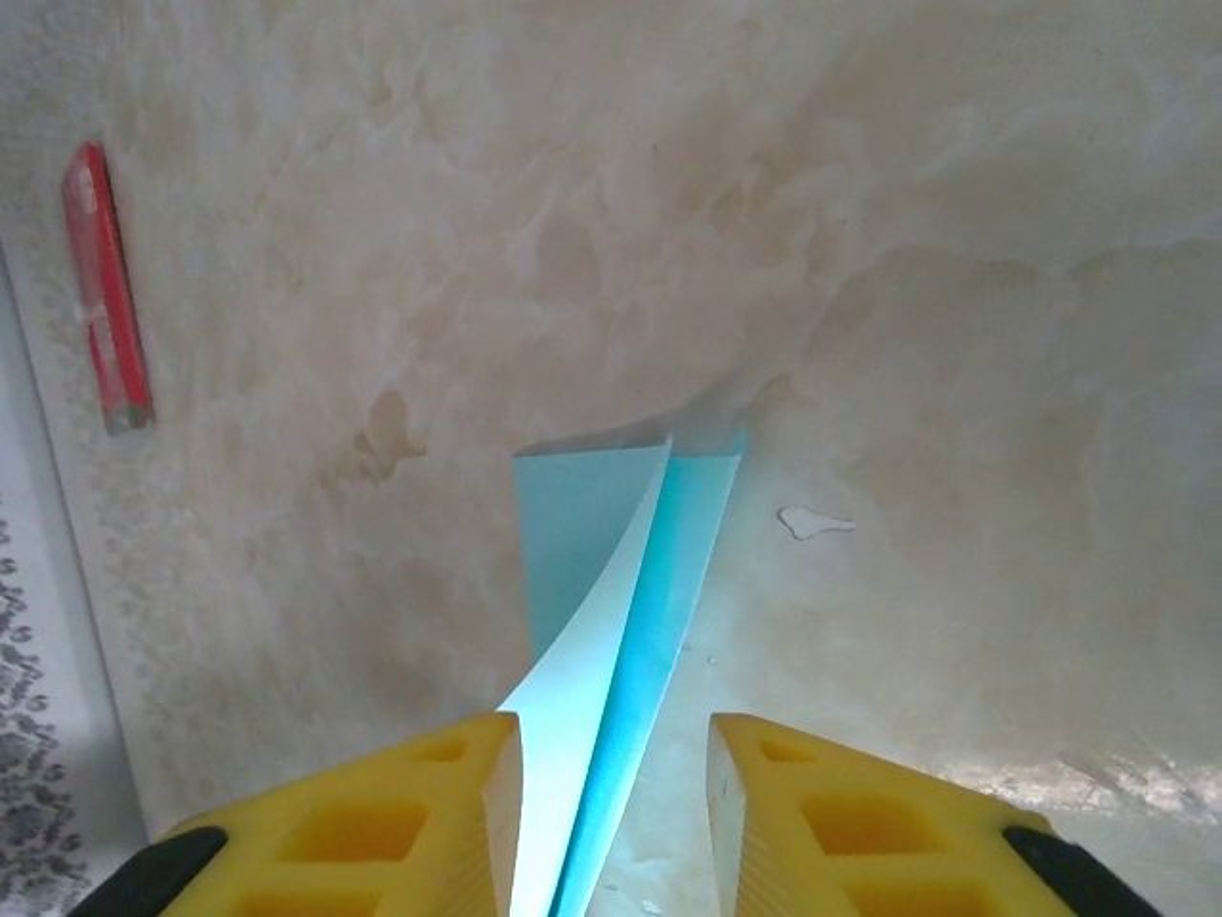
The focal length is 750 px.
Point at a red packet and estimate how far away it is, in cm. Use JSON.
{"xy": [121, 373], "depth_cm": 43.9}
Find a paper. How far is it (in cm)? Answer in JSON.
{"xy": [621, 524], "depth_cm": 19.1}
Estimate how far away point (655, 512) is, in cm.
18.1
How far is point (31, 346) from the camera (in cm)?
62.4
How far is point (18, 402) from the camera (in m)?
0.655
